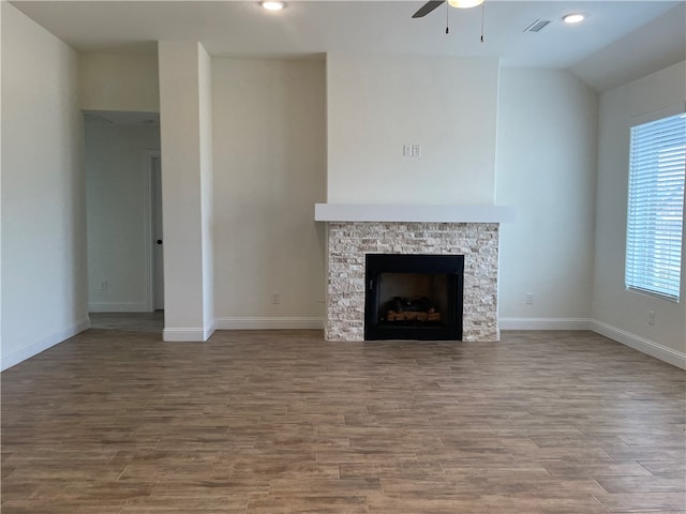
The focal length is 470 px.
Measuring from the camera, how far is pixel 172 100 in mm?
4488

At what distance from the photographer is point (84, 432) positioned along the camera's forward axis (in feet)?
8.72

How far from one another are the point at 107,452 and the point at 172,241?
97.3 inches

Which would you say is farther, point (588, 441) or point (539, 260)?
point (539, 260)

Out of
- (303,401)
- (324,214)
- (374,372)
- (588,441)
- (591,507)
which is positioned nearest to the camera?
(591,507)

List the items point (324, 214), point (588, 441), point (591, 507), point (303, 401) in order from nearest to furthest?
point (591, 507)
point (588, 441)
point (303, 401)
point (324, 214)

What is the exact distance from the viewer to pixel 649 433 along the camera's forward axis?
271cm

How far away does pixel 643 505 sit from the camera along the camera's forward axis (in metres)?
2.02

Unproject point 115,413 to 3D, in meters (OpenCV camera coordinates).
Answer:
(-1.40, 0.97, 2.91)

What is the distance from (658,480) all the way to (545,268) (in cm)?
324

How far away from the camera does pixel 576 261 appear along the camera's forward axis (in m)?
5.23

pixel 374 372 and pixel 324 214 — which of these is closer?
pixel 374 372

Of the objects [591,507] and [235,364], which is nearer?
[591,507]

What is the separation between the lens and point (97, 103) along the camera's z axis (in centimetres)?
494

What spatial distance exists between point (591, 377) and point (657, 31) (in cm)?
282

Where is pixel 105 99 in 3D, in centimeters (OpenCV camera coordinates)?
(-248, -165, 494)

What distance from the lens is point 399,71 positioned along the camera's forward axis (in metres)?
4.68

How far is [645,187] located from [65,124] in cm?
561

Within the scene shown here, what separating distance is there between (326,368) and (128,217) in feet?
12.6

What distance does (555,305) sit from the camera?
5.27 meters

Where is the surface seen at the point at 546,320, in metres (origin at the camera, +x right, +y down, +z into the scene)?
(2.27, 0.71, 5.27)

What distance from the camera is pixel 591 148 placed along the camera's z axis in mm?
5164

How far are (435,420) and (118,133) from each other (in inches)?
214
